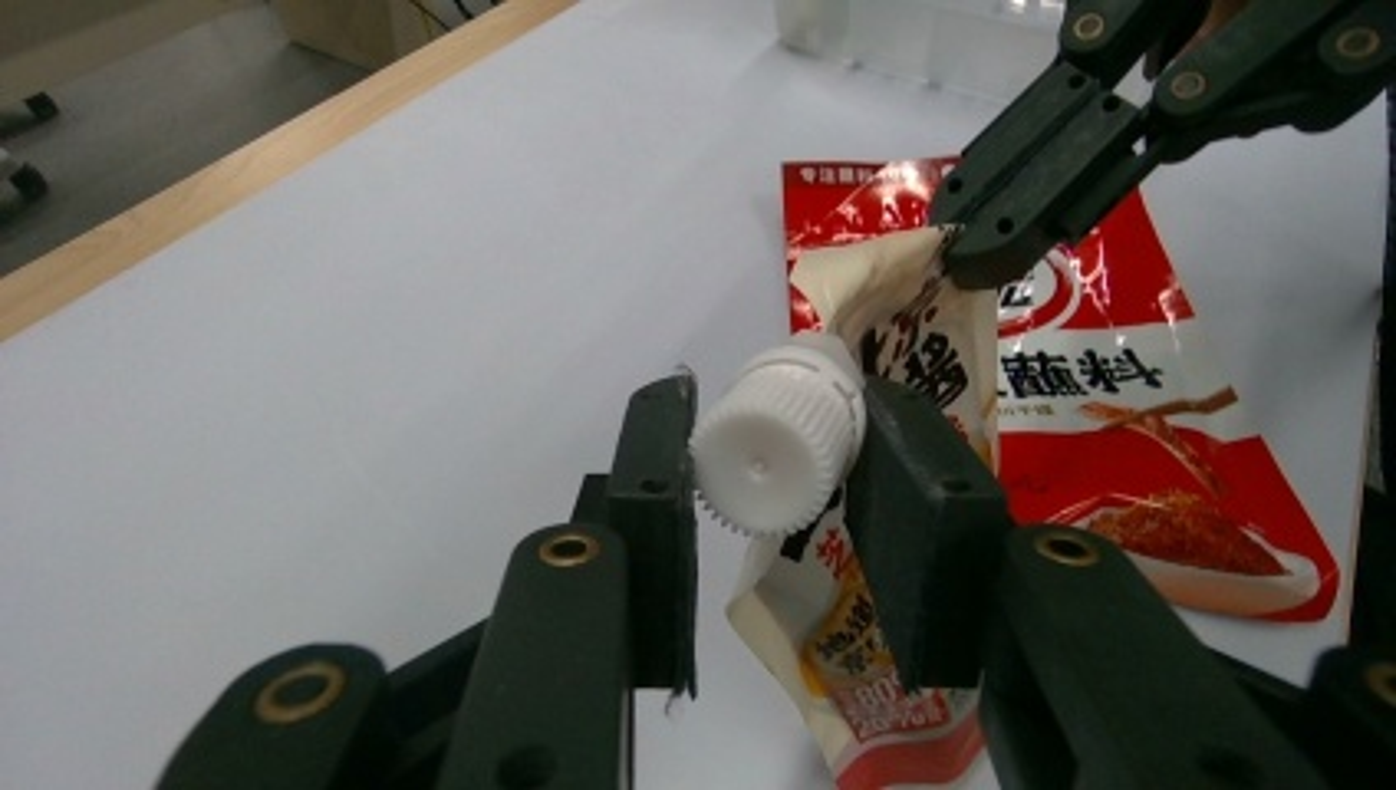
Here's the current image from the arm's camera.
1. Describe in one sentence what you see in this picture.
Two dark robot grippers work above a white table, one at a white ridged cap on a cream-coloured pouch and the other at the pouch's far end, with a red and white food packet lying beneath.
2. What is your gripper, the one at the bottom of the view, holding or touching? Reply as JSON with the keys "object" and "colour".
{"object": "ridged screw cap", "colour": "white"}
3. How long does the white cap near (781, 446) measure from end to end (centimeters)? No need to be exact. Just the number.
3
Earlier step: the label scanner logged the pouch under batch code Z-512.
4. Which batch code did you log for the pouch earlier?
Z-512
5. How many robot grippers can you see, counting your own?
Two grippers
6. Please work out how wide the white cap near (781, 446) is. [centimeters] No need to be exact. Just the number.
2
